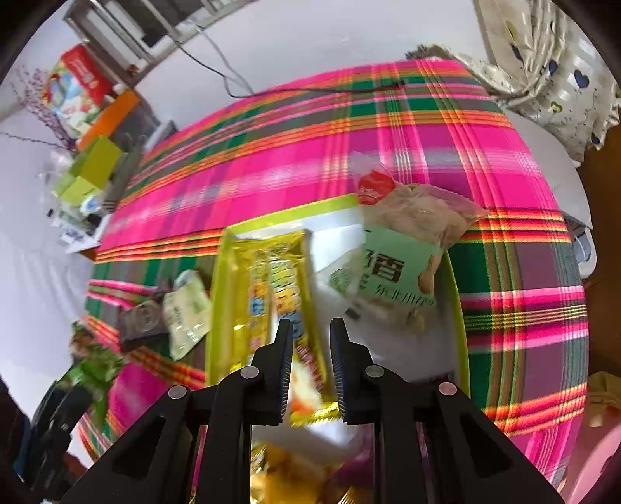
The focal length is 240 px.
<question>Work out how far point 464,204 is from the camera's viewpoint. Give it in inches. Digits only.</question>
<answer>4</answer>
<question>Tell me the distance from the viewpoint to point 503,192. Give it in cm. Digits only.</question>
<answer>14</answer>
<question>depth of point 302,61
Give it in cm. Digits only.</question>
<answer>45</answer>
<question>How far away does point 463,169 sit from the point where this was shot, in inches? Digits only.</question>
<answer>6</answer>
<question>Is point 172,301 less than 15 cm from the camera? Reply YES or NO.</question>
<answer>NO.</answer>
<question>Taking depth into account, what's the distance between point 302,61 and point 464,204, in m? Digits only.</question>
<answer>0.60</answer>
